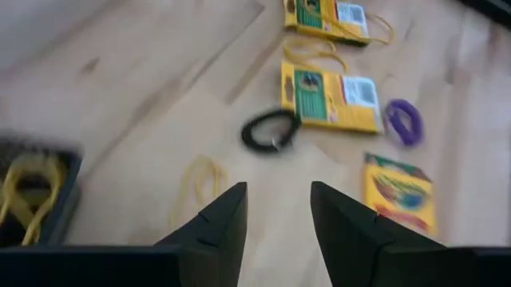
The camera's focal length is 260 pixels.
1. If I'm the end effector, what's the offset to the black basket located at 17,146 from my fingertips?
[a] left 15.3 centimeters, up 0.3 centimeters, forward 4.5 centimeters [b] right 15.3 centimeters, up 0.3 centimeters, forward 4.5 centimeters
[a] left 15.3 centimeters, up 0.3 centimeters, forward 4.5 centimeters
